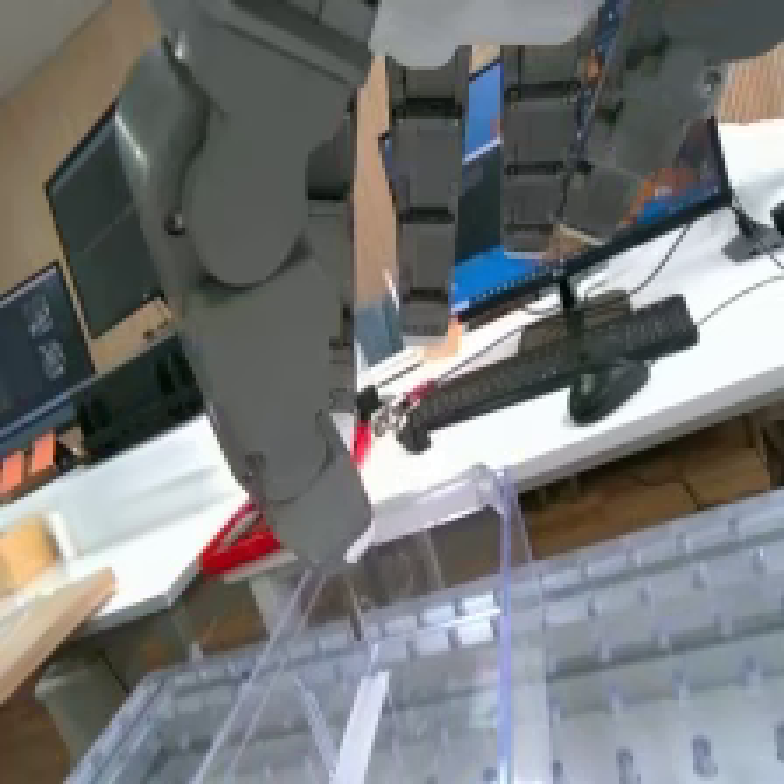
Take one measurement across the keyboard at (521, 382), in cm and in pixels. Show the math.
Physical size: about 42.4 cm
Edge pixels: (399, 430), (686, 318)
Size in pixels = sqrt((686 - 399)^2 + (430 - 318)^2) = 308 px
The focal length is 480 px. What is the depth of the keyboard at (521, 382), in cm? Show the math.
Distance = focal length * physical size / size in pixels = 480 * 42.4 / 308 = 66.1 cm
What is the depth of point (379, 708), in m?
0.240
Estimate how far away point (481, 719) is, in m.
0.218
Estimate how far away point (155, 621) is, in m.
0.747
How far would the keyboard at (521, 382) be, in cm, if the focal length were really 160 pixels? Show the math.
Distance = focal length * physical size / size in pixels = 160 * 42.4 / 308 = 22.0 cm
